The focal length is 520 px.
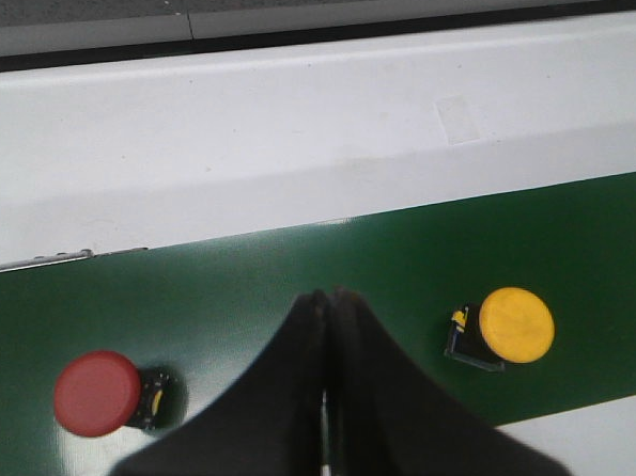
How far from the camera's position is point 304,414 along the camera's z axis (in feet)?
0.25

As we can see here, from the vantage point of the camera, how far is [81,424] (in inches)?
9.75

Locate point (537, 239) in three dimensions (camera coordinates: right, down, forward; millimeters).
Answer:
(151, 1, 362)

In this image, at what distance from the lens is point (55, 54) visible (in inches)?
17.81

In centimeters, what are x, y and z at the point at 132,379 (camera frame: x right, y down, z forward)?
(-8.8, 6.7, 25.7)

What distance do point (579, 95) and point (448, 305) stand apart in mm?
279

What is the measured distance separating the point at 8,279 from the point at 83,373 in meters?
0.12

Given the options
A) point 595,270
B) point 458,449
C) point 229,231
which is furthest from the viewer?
point 229,231

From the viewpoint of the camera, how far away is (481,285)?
349 mm

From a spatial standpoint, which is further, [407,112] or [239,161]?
[407,112]

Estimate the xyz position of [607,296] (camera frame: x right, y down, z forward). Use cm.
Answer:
(19.3, 3.9, 35.2)

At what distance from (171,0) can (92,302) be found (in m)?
0.24

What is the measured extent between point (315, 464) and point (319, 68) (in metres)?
0.44

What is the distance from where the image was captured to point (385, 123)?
0.46m

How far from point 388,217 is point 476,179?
13.1 cm

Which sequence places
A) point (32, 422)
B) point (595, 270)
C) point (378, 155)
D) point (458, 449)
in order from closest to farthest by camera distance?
point (458, 449), point (32, 422), point (595, 270), point (378, 155)

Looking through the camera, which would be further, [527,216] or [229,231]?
[229,231]

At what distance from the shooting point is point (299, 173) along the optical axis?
1.440 feet

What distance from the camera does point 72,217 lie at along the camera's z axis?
41.1cm

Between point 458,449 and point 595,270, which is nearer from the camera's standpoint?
point 458,449

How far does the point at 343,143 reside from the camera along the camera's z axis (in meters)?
0.45

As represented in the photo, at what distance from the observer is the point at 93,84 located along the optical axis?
0.45 meters

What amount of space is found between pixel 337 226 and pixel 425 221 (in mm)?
62
